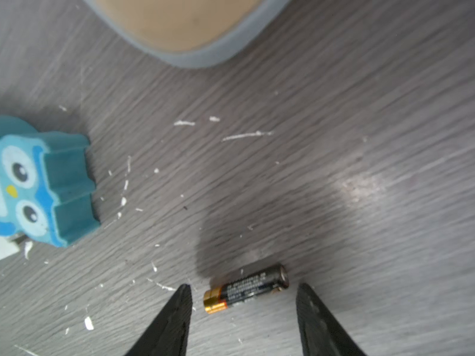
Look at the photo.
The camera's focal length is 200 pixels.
Should the operator aim the camera further right or left to push the blue owl block near 33,186 out of the frame sooner? Answer in JSON.
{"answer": "right"}
If the gripper's shell got scuffed by the blue owl block near 33,186, which side, right or left in the camera's view, would the scuff least likely be on? Answer in JSON.
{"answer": "right"}
Moving your eyes upward from the bottom of the picture, which do you hit first: the battery near 269,280 or the blue owl block near 33,186? Answer in JSON.
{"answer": "the battery"}
